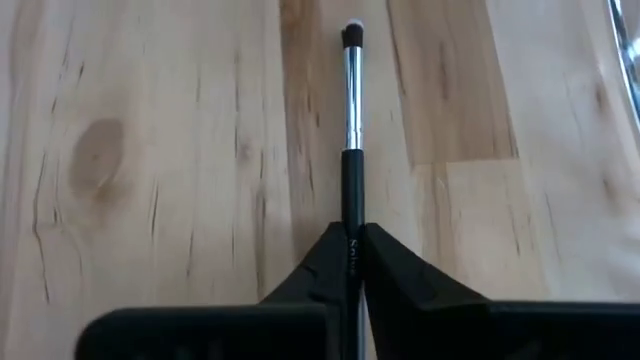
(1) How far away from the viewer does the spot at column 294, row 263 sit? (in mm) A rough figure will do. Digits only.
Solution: 85
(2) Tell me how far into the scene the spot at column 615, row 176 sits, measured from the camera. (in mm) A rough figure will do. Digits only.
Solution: 99
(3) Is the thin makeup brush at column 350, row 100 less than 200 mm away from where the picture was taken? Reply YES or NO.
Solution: YES
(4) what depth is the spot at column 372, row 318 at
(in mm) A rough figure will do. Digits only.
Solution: 86
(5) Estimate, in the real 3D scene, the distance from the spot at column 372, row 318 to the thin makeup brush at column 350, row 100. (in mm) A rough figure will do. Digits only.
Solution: 59
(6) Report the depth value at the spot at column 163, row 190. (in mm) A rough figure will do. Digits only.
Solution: 86
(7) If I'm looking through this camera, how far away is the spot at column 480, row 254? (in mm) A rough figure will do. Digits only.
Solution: 89
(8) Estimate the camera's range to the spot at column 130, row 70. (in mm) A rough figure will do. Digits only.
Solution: 90
